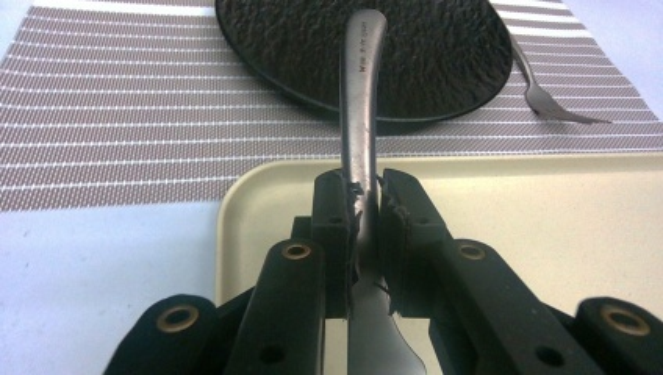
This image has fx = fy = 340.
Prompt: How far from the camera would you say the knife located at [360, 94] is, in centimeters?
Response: 11.3

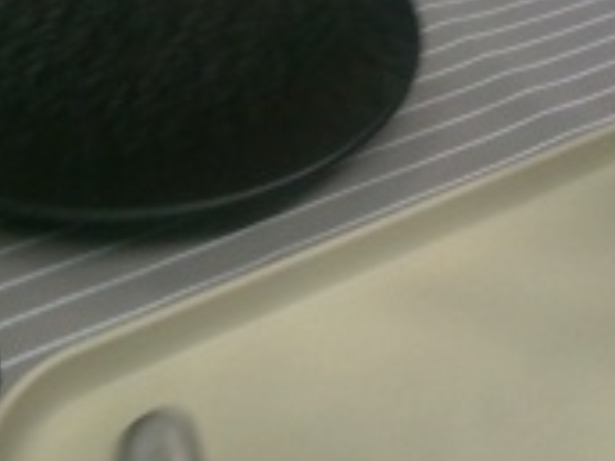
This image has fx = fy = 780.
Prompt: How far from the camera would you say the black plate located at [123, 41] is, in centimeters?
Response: 28.6

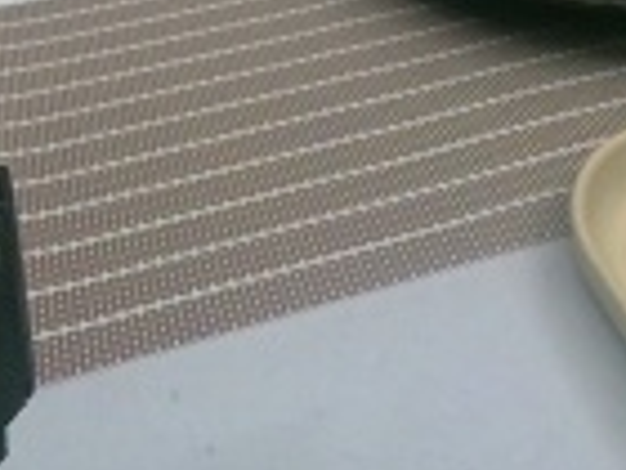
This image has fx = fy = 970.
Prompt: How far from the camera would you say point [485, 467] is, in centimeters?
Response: 17.4

